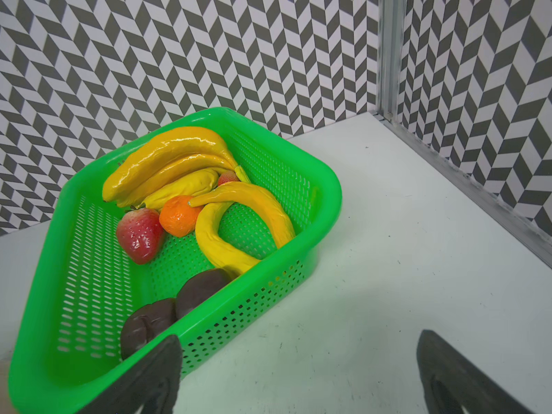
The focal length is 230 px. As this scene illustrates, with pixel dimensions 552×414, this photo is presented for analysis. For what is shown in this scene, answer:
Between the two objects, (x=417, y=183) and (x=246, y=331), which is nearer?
(x=246, y=331)

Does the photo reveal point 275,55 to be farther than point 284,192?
Yes

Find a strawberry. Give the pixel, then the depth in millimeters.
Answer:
(140,235), 317 millimeters

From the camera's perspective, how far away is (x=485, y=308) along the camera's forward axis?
0.609 feet

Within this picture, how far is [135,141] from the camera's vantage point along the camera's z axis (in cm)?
39.1

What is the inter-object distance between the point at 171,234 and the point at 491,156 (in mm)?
449

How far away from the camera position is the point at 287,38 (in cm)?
41.8

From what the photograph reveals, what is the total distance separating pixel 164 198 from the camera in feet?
1.147

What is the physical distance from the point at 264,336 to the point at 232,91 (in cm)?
40.6

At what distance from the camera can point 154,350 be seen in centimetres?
8.1

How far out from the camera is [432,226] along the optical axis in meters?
0.255

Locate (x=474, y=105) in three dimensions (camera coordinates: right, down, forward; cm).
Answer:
(26.5, -12.8, 29.8)

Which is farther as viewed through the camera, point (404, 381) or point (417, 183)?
point (417, 183)

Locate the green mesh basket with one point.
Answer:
[328,193]

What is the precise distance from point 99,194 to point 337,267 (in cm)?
35.5

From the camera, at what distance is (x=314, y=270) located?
25.5cm

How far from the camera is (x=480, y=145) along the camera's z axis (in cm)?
30.8

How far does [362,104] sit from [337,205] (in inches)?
16.08

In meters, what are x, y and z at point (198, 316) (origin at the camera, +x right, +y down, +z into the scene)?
(-0.049, 0.066, 0.148)
